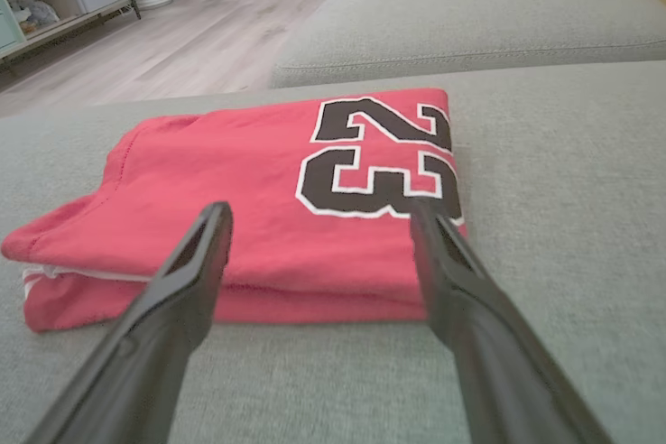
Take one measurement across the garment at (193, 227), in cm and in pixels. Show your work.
Physical size: about 21.6 cm
Opposite edges: (2, 249), (457, 199)
Size in the image = sqrt((457 - 2)^2 + (249 - 199)^2) = 458 px
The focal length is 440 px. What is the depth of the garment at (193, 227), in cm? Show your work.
Depth = focal length * physical size / size in the image = 440 * 21.6 / 458 = 20.8 cm
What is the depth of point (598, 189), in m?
0.223
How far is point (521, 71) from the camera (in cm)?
39.0
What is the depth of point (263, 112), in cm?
27.3
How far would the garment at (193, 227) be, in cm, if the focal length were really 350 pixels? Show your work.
Depth = focal length * physical size / size in the image = 350 * 21.6 / 458 = 16.5 cm
